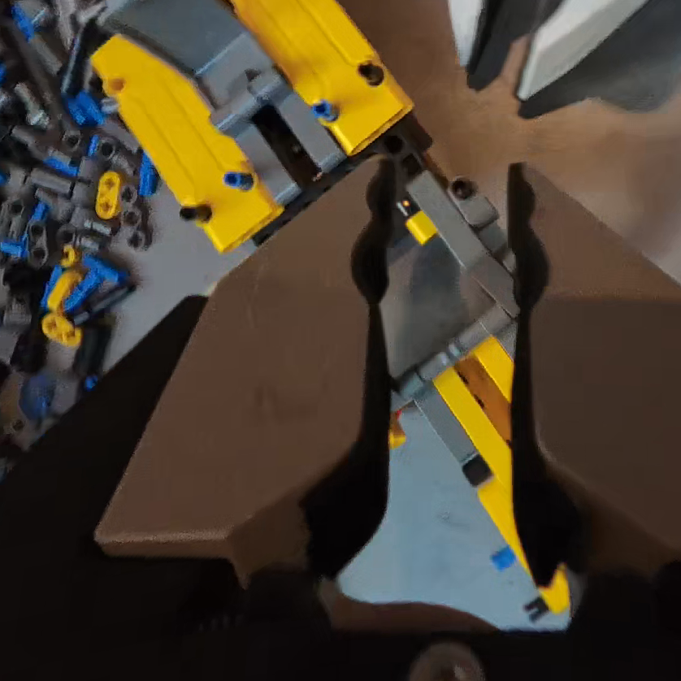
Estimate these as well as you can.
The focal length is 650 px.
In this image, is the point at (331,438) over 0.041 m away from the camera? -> yes
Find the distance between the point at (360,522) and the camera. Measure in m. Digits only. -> 0.08
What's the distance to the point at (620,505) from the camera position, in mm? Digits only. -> 66
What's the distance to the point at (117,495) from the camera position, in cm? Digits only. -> 8
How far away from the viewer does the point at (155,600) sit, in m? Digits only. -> 0.07
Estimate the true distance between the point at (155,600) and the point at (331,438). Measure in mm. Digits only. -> 22
